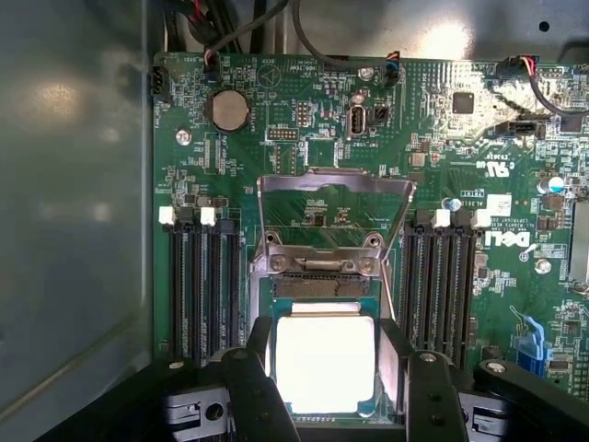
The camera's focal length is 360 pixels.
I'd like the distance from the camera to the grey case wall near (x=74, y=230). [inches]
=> approximately 5.0in
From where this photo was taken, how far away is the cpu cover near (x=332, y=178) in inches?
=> approximately 5.4in
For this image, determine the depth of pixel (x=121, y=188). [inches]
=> approximately 6.4in
